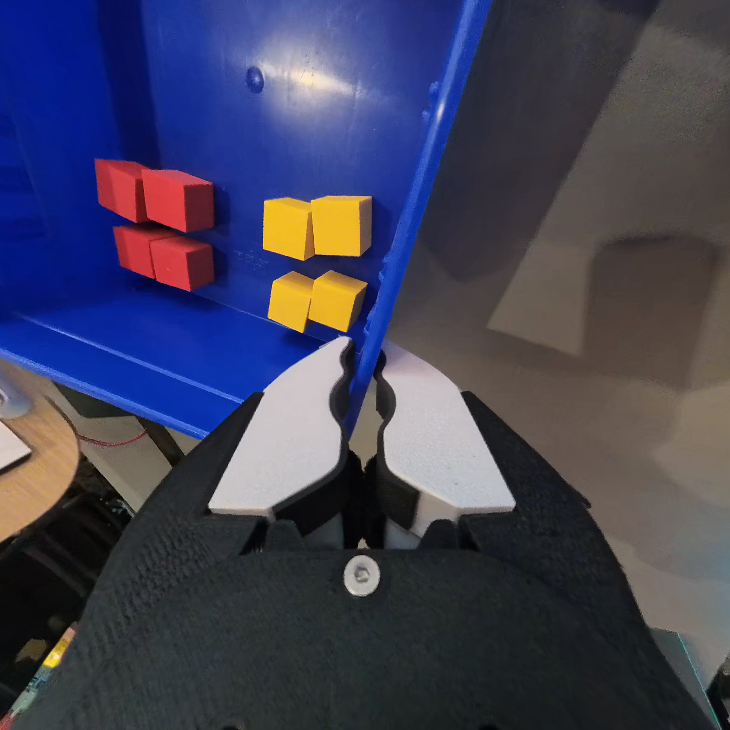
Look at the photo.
How far into the scene is the spot at (705,650), counting from the camera?
[a] 0.049m
[b] 0.312m
[c] 0.091m
[d] 0.168m
b
Report the point-to-point distance between the spot at (705,650) and the spot at (683,111).
[a] 0.488m
[b] 0.814m
[c] 0.293m
[d] 1.357m
a
Tell me how far into the scene the spot at (683,111) sits, measured from the camera.
[a] 0.122m
[b] 0.251m
a
Tell me how far into the scene the spot at (653,110) sits, measured from the camera.
[a] 0.058m
[b] 0.028m
[c] 0.124m
c
Can you tell how far the spot at (717,130) is from the camera?
[a] 0.122m
[b] 0.224m
a
how far away is the spot at (74,261) from the camera in this shot
[a] 0.109m
[b] 0.309m
[c] 0.184m
c
0.28m — is the spot at (678,370) closer than that to the camera?
[a] Yes
[b] No
a
What's the z-distance of the spot at (635,529) from the camera?
[a] 0.483m
[b] 0.232m
[c] 0.697m
[d] 0.335m
b
